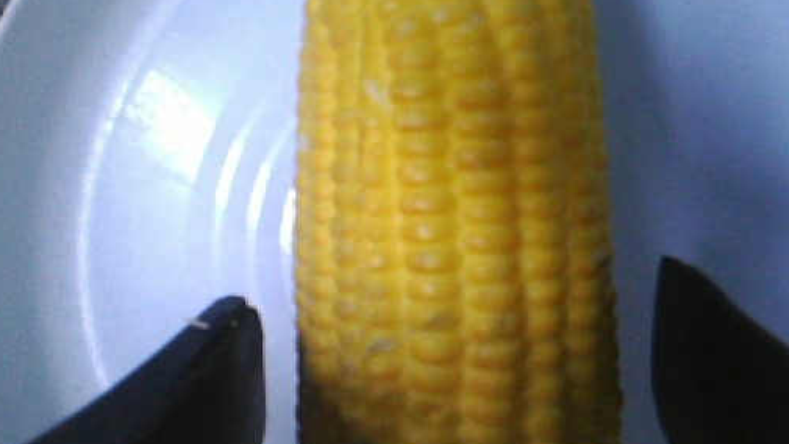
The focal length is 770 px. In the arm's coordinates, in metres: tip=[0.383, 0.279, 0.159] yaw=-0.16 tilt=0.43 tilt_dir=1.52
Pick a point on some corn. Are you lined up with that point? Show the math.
Corn: pixel (458, 322)
Spot straight below the gripper: (467, 347)
Error right in the image ≈ 0.000 m
Error up in the image ≈ 0.007 m
Image right, in the arm's axes = (cos(yaw), sin(yaw)) = (cos(-0.16), sin(-0.16)) = (0.987, -0.159)
Image up, in the arm's axes = (-sin(yaw), cos(yaw)) = (0.159, 0.987)
Move = error right × image right + error up × image up = 0.000 × (0.987, -0.159) + 0.007 × (0.159, 0.987) = (0.001, 0.007) m
Goal = tip + move = (0.383, 0.279) + (0.001, 0.007) = (0.384, 0.286) m
Length of the move = √(0.001² + 0.007²) = 0.007 m
Lined up (within 0.02 m)? 0.007 < 0.02, so yes
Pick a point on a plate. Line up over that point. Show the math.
Plate: pixel (777, 17)
Spot straight below the gripper: (467, 347)
Error right in the image ≈ 0.059 m
Error up in the image ≈ 0.055 m
Image right, in the arm's axes = (cos(yaw), sin(yaw)) = (cos(-0.16), sin(-0.16)) = (0.987, -0.159)
Image up, in the arm's axes = (-sin(yaw), cos(yaw)) = (0.159, 0.987)
Move = error right × image right + error up × image up = 0.059 × (0.987, -0.159) + 0.055 × (0.159, 0.987) = (0.067, 0.045) m
Goal = tip + move = (0.383, 0.279) + (0.067, 0.045) = (0.450, 0.324) m
Length of the move = √(0.067² + 0.045²) = 0.081 m
Lined up before the move (within 0.02 m)? 0.081 ≥ 0.02, so no
